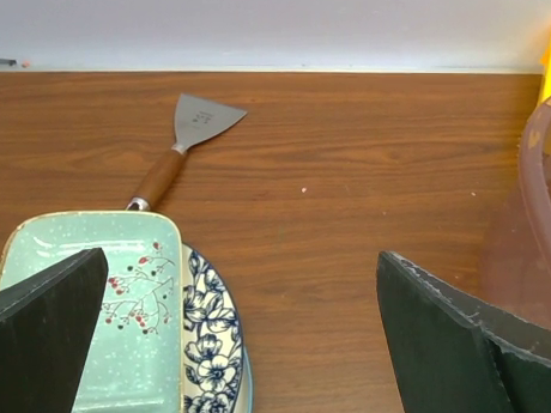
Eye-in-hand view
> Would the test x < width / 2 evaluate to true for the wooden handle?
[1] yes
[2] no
[1] yes
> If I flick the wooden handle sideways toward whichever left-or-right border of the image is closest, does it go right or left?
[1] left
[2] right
[1] left
